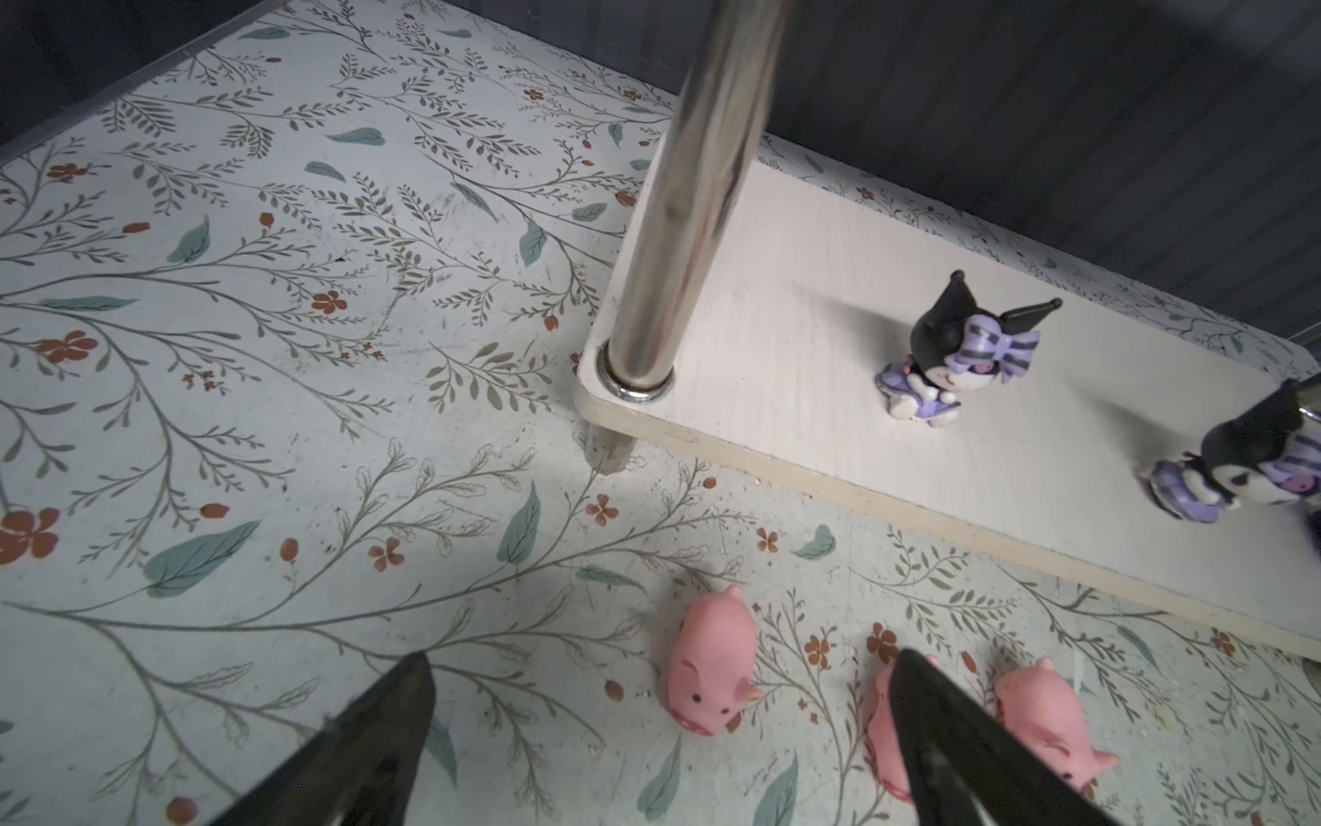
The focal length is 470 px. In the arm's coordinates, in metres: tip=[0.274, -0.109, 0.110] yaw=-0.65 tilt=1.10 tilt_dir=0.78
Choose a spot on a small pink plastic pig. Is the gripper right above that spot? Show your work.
Small pink plastic pig: pixel (713, 658)
Where the gripper would land: (586, 720)
Error right in the image ≈ 0.041 m
Error up in the image ≈ 0.016 m
Image right, in the arm's axes = (cos(yaw), sin(yaw)) = (cos(-0.65), sin(-0.65)) = (0.796, -0.605)
Image up, in the arm's axes = (-sin(yaw), cos(yaw)) = (0.605, 0.796)
Move = error right · image right + error up · image up = 0.041 · (0.796, -0.605) + 0.016 · (0.605, 0.796) = (0.042, -0.012) m
Goal = tip + move = (0.274, -0.109) + (0.042, -0.012) = (0.316, -0.121) m
Length of the move = √(0.042² + (-0.012)²) = 0.044 m
Lined up (within 0.02 m)? 0.044 ≥ 0.02, so no
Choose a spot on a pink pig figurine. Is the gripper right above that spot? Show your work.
Pink pig figurine: pixel (883, 749)
Where the gripper would land: (586, 720)
Error right in the image ≈ 0.116 m
Error up in the image ≈ -0.009 m
Image right, in the arm's axes = (cos(yaw), sin(yaw)) = (cos(-0.65), sin(-0.65)) = (0.796, -0.605)
Image up, in the arm's axes = (-sin(yaw), cos(yaw)) = (0.605, 0.796)
Move = error right · image right + error up · image up = 0.116 · (0.796, -0.605) + (-0.009) · (0.605, 0.796) = (0.087, -0.077) m
Goal = tip + move = (0.274, -0.109) + (0.087, -0.077) = (0.361, -0.186) m
Length of the move = √(0.087² + (-0.077)²) = 0.116 m
Lined up (within 0.02 m)? 0.116 ≥ 0.02, so no
